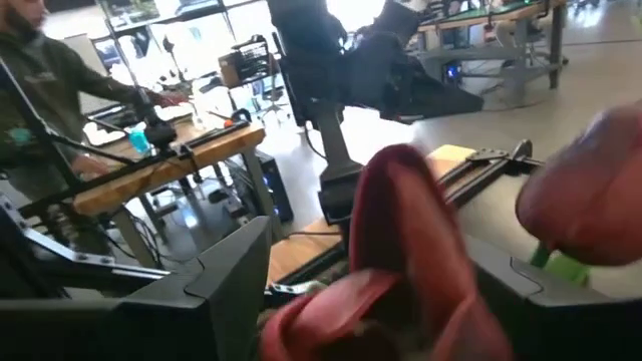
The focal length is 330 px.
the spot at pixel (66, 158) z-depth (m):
1.231
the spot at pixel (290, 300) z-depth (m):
0.431
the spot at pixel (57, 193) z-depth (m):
1.225
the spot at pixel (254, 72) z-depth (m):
3.673
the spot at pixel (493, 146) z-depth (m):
2.443
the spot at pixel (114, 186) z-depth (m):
1.197
